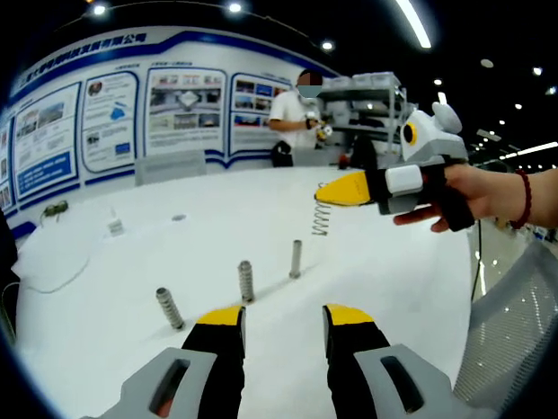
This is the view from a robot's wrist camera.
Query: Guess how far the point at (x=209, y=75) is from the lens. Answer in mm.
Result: about 1724 millimeters
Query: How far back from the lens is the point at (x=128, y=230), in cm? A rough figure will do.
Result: about 36 centimeters
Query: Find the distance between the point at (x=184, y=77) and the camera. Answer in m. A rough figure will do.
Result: about 1.56 meters
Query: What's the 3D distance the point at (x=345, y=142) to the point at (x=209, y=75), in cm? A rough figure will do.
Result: about 228 centimeters
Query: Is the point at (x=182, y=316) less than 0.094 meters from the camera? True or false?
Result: false
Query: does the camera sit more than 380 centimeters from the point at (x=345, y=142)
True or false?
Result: false
